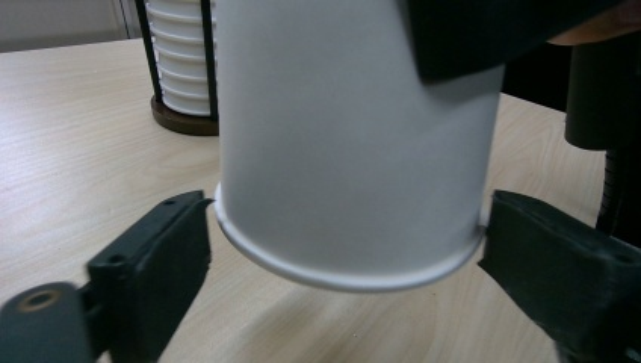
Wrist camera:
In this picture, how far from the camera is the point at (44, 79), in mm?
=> 346
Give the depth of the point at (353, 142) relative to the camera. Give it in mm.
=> 72
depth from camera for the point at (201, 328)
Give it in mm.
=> 149
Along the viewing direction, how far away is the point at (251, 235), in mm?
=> 93
